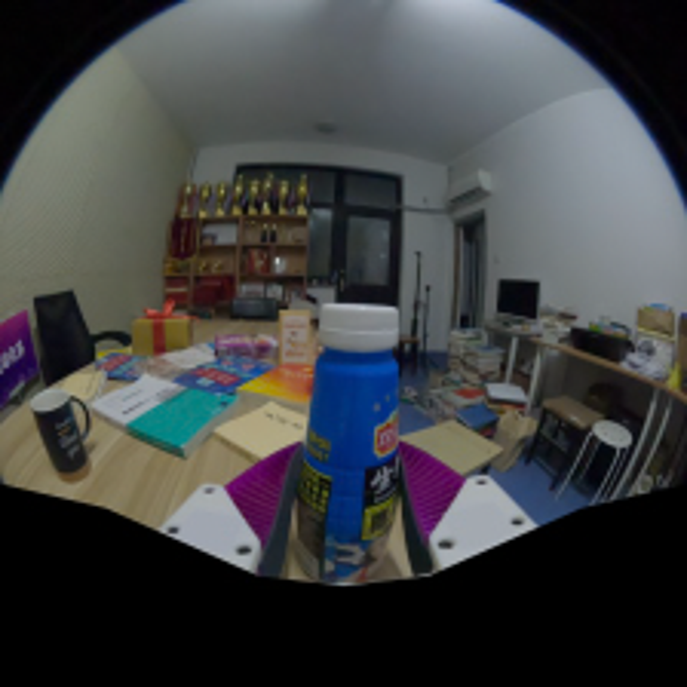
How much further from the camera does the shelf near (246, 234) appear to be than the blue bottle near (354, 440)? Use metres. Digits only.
2.84

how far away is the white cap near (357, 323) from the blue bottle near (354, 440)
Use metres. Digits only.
0.05

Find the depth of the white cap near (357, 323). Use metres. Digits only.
0.11

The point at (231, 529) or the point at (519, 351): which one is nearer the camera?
point at (231, 529)

